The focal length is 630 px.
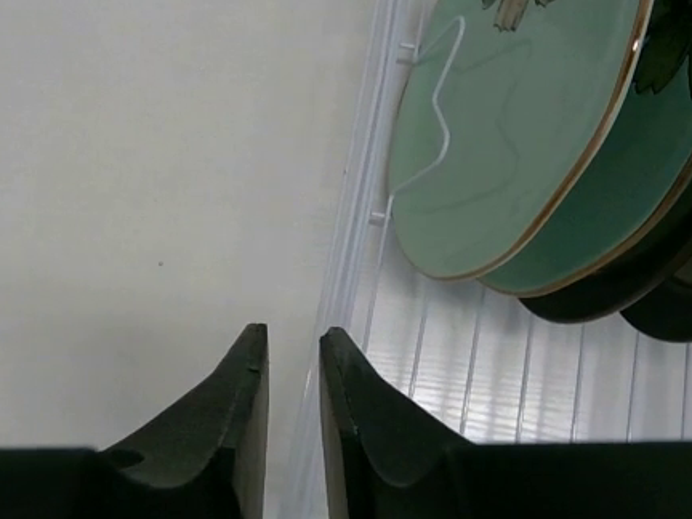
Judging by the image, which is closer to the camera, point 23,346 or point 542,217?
point 542,217

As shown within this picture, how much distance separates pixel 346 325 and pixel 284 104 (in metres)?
0.145

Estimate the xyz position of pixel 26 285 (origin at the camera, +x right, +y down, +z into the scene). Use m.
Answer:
(-0.192, 0.016, 0.366)

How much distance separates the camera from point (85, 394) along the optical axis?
35.7 centimetres

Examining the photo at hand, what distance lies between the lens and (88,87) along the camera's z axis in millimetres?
393

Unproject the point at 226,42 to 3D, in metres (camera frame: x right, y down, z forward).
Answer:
(-0.078, -0.142, 0.404)

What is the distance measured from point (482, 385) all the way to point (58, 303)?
0.254 metres

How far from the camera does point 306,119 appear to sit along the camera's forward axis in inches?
15.60

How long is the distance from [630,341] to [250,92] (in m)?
0.276

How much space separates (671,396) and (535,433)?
0.272ft

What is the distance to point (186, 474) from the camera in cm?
6.7

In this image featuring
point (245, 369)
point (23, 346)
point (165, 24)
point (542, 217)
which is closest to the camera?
point (245, 369)

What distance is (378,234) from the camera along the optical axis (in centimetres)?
38.3

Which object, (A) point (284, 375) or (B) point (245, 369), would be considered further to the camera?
(A) point (284, 375)

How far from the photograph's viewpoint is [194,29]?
404 mm

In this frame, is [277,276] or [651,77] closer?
[651,77]

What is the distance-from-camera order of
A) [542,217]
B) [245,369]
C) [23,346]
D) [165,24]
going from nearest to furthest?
1. [245,369]
2. [542,217]
3. [23,346]
4. [165,24]

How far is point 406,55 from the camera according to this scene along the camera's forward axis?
0.406 meters

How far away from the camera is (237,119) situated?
0.394m

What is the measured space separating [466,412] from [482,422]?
11 millimetres

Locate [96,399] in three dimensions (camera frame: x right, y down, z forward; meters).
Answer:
(-0.144, 0.081, 0.356)

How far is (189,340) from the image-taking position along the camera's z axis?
0.366m

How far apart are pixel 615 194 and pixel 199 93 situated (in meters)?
0.264
